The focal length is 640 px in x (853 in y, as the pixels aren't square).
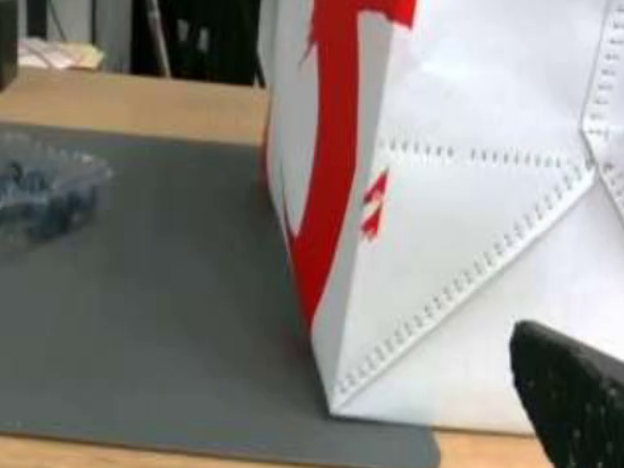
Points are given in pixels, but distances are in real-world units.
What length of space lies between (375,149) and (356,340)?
0.209 feet

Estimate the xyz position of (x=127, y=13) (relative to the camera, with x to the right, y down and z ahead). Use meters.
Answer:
(-0.770, -0.685, 2.624)

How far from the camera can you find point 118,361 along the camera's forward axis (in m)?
0.302

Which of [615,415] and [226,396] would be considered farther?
[226,396]

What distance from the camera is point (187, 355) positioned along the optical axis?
32.0cm

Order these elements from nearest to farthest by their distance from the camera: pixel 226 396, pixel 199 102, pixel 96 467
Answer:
pixel 96 467, pixel 226 396, pixel 199 102

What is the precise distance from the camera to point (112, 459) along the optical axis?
248mm

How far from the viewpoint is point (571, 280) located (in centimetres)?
30.1

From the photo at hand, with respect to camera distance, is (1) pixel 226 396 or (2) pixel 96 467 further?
(1) pixel 226 396

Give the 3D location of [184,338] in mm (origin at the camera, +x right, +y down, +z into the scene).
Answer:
(-68, 42, 332)

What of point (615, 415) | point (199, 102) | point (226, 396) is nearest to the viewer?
point (615, 415)

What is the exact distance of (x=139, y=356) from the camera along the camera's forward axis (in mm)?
310

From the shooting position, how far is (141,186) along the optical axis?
515 mm

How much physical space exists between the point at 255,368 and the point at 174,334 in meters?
0.049

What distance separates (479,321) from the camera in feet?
0.970

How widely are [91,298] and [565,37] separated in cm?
24.7

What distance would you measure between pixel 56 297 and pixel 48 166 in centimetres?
12.8

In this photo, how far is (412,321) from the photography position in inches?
11.32

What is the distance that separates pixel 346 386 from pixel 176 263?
15.9 cm

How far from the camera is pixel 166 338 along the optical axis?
1.079 ft

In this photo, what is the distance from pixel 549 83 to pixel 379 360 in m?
0.106

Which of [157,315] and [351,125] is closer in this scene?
[351,125]

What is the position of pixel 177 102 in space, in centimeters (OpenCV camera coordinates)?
(-16.7, -12.1, 78.3)
